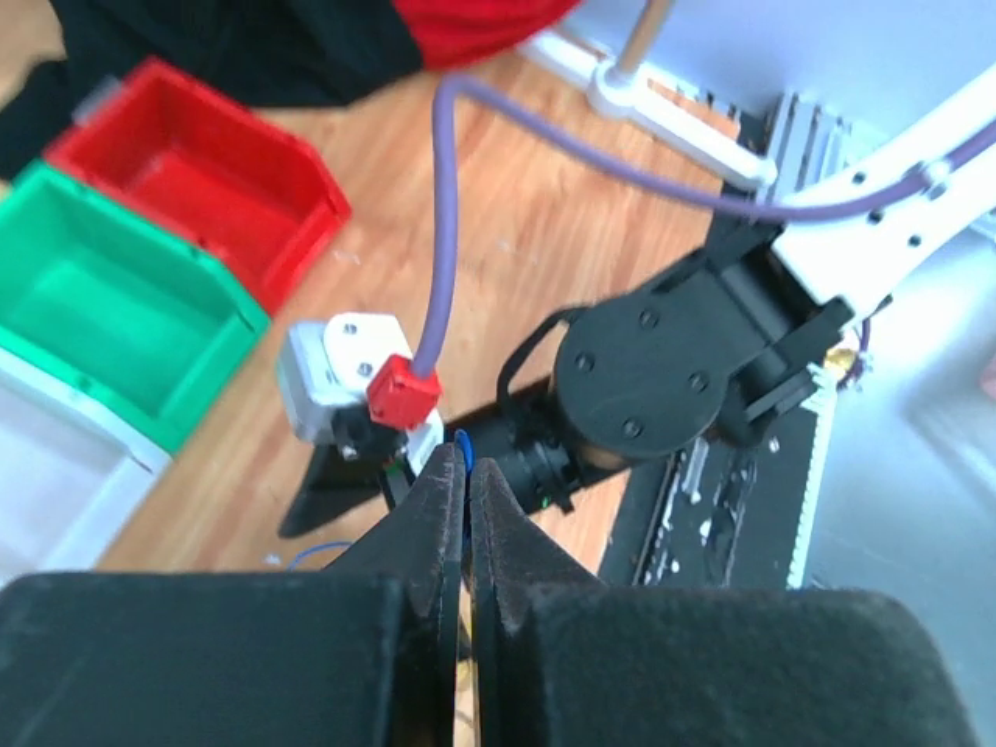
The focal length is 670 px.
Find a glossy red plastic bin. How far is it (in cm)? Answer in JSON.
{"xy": [226, 179], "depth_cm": 56.6}
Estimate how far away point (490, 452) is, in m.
0.294
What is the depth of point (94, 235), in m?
0.487
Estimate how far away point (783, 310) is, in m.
0.286
